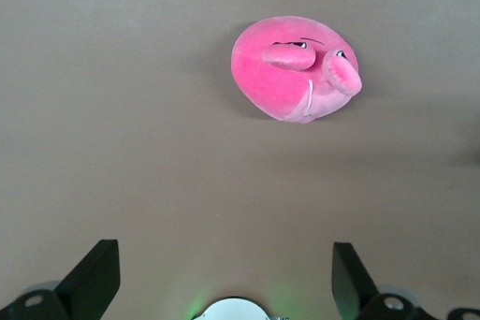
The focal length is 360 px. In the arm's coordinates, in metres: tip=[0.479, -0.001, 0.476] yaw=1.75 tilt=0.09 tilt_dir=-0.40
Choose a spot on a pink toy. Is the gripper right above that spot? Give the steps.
Pink toy: at (295, 67)
Where the gripper would land: (255, 122)
Offset right in the image ≈ 0.053 m
Offset up in the image ≈ 0.089 m
Image right, in the arm's axes = (cos(yaw), sin(yaw)) = (cos(1.75), sin(1.75)) = (-0.178, 0.984)
Image up, in the arm's axes = (-sin(yaw), cos(yaw)) = (-0.984, -0.178)
Move = offset right * image right + offset up * image up = 0.053 * (-0.178, 0.984) + 0.089 * (-0.984, -0.178) = (-0.097, 0.036) m
Target = tip + move = (0.479, -0.001) + (-0.097, 0.036) = (0.382, 0.035) m
Distance to move = sqrt((-0.097)^2 + 0.036^2) = 0.103 m
Lined up (within 0.02 m)? 0.103 >= 0.02, so no
